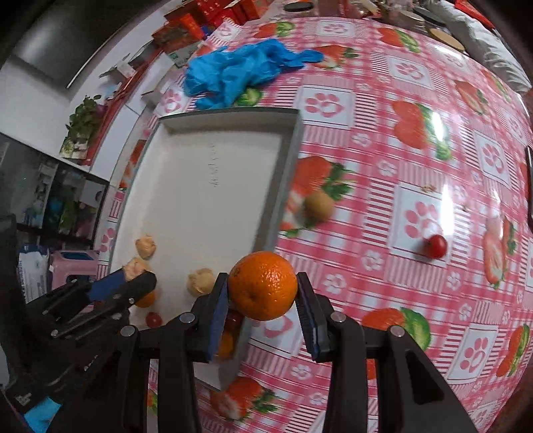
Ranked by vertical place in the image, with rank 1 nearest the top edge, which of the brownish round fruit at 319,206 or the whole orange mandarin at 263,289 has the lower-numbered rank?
the brownish round fruit
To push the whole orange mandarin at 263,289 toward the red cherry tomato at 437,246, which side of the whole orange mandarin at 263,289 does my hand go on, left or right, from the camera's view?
left
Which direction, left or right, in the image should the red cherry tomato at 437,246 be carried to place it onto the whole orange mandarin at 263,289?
left
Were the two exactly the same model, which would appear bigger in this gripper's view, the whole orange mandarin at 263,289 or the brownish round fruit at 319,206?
the whole orange mandarin
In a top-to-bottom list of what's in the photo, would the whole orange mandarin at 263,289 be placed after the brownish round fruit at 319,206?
yes
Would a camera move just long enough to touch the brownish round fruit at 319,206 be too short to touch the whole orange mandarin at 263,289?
no
